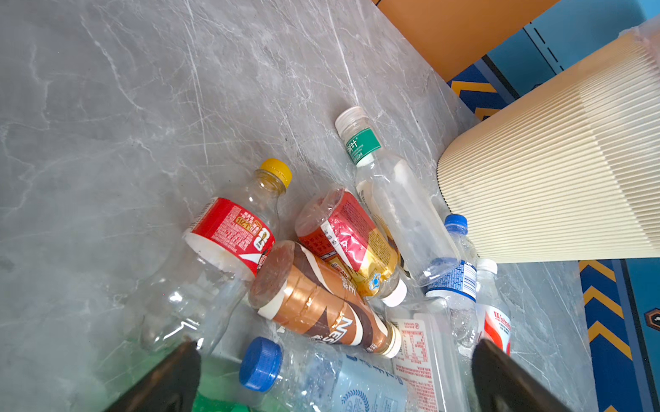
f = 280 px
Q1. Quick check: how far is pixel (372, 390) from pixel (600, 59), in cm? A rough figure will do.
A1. ~41 centimetres

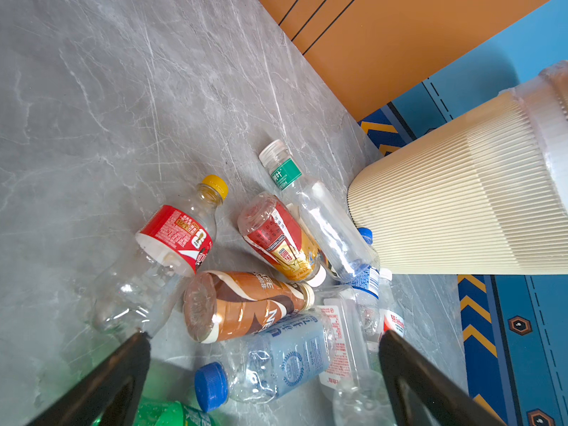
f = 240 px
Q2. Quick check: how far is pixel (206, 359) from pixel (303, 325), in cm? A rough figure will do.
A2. ~11 centimetres

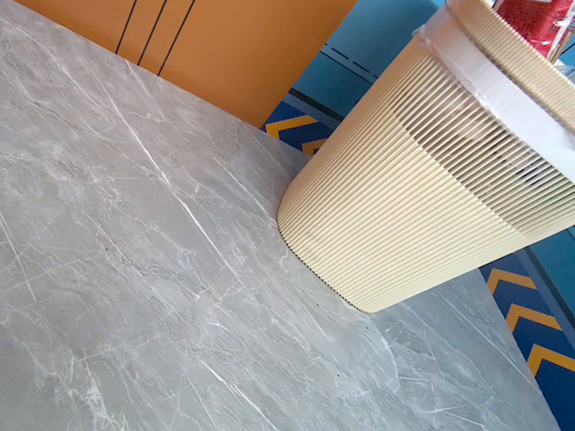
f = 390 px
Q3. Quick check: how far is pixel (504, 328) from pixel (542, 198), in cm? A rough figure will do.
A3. ~48 centimetres

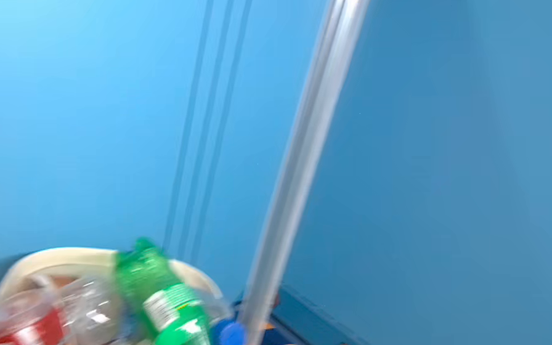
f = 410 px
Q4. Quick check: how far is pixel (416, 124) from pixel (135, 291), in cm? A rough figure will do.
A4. ~53 centimetres

